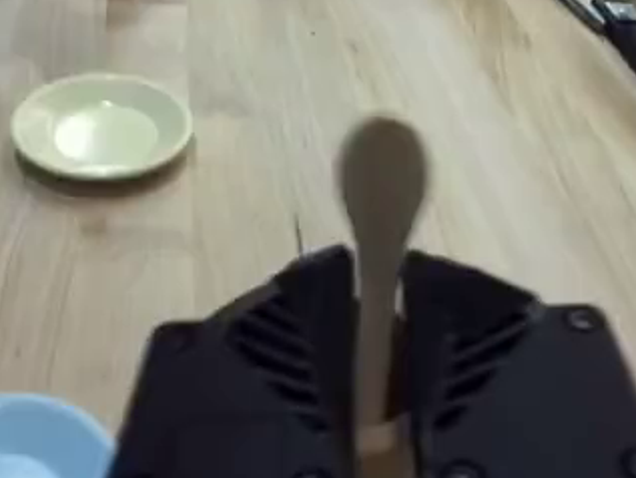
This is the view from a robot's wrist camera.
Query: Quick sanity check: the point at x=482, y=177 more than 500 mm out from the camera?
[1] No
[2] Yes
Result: 1
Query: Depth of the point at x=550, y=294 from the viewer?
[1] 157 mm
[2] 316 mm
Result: 2
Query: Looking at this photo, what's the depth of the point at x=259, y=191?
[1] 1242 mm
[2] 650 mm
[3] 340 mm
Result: 3
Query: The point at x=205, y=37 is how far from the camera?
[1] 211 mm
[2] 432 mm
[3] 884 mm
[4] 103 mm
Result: 2
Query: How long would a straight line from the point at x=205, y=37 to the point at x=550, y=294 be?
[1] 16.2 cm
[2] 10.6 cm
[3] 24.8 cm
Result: 3
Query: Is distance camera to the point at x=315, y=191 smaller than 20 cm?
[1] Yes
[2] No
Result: 2
